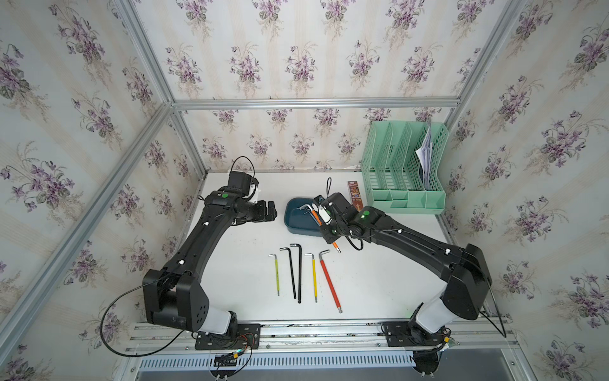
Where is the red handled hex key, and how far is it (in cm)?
(330, 286), 84.8 cm
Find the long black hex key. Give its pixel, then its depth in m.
(299, 286), 0.846 m
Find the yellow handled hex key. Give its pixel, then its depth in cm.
(314, 267), 89.5 cm
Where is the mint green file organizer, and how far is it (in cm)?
(405, 164), 124.8 cm
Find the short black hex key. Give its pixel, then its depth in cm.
(285, 248), 94.4 cm
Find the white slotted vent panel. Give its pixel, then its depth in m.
(391, 357), 0.716 m
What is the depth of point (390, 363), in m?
0.708
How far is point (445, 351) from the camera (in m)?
0.716
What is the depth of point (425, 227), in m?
1.029
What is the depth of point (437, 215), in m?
1.080
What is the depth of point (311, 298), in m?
0.820
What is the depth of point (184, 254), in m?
0.452
